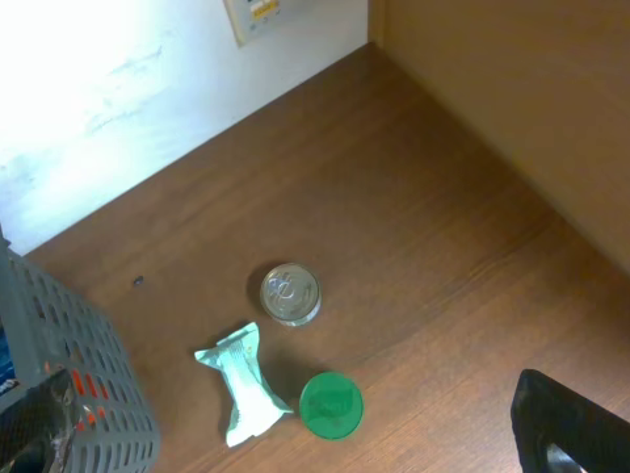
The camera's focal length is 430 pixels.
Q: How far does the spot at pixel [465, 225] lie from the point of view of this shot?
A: ~58.8 centimetres
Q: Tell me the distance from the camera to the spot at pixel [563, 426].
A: ~7.9 centimetres
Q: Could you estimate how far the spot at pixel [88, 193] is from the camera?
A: ~60.9 centimetres
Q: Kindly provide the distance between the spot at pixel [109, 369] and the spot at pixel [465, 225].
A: ~47.0 centimetres
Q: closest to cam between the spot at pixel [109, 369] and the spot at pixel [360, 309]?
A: the spot at pixel [109, 369]
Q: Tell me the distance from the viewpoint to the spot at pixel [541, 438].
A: ~8.5 centimetres
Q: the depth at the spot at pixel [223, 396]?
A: ~52.5 centimetres
